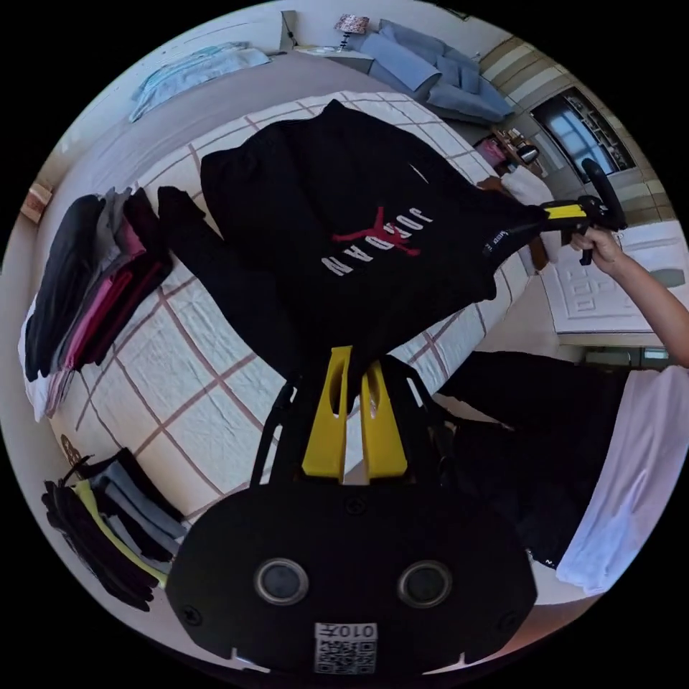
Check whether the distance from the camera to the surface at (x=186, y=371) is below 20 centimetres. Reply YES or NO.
NO

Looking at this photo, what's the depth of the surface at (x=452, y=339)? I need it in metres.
around 0.403 metres

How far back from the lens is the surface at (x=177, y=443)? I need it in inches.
around 10.8 inches

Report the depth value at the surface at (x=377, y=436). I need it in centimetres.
around 7.4 centimetres

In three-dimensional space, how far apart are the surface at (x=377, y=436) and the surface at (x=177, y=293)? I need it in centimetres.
around 39.9 centimetres

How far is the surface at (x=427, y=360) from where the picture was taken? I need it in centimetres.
around 38.6 centimetres

